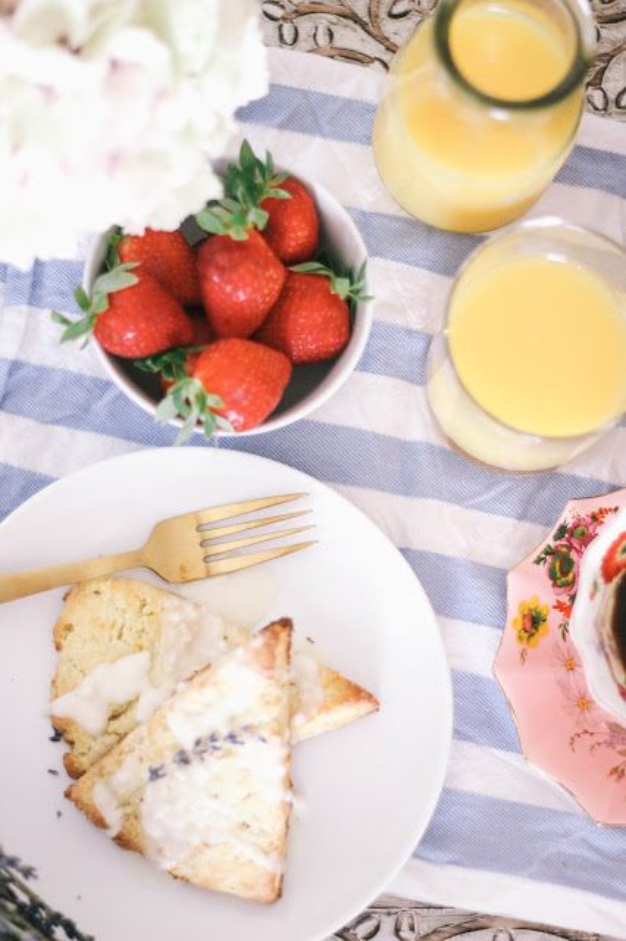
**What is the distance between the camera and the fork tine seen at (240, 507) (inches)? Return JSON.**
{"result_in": 22.1}

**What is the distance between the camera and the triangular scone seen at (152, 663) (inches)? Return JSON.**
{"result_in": 21.8}

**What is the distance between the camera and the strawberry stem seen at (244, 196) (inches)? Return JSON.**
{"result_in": 20.3}

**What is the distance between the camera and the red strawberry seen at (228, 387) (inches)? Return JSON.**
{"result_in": 19.9}

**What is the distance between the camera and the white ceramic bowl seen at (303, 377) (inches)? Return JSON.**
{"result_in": 22.1}

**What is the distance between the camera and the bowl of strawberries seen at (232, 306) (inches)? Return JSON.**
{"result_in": 20.4}

